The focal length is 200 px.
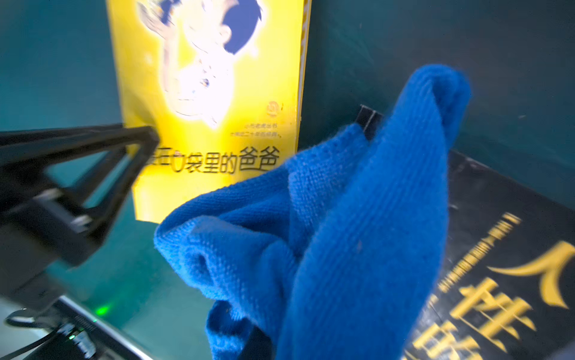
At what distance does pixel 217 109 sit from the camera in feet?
0.48

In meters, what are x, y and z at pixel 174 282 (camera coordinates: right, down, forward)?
(-0.120, 0.106, 0.216)

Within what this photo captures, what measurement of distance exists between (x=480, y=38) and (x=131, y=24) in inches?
8.86

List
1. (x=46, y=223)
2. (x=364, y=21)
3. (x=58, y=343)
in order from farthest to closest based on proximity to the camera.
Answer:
(x=58, y=343) → (x=364, y=21) → (x=46, y=223)

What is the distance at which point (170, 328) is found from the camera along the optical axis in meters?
0.24

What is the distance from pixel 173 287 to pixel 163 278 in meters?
0.01

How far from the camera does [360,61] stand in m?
0.12

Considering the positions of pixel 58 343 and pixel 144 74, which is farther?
pixel 58 343

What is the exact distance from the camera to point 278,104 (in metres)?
0.14

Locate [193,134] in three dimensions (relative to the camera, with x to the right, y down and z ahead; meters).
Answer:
(-0.071, -0.030, 0.154)

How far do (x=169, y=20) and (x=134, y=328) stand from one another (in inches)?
13.04

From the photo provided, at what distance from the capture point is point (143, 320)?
252mm

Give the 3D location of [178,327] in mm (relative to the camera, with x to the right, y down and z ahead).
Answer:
(-124, 164, 234)

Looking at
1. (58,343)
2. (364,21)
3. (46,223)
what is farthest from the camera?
(58,343)

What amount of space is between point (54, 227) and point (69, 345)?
1.005 feet

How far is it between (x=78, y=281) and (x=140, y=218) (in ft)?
0.63

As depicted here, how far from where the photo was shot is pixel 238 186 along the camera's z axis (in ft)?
0.32

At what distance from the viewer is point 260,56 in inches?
5.13

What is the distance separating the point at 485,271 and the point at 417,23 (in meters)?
0.13

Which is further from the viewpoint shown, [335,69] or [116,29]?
[116,29]

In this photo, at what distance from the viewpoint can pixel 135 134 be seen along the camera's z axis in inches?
5.54

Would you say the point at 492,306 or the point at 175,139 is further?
the point at 175,139

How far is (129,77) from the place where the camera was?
16.0cm
